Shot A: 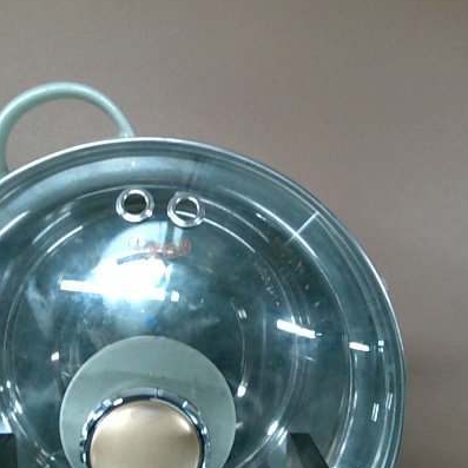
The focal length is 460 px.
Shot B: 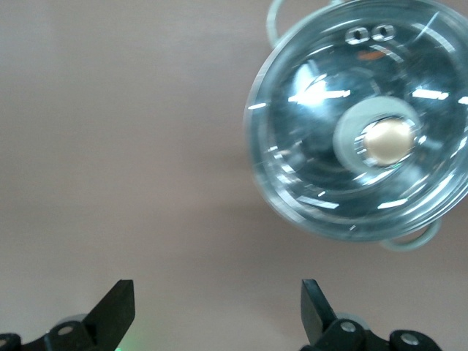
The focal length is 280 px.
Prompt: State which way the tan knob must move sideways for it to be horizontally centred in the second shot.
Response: left

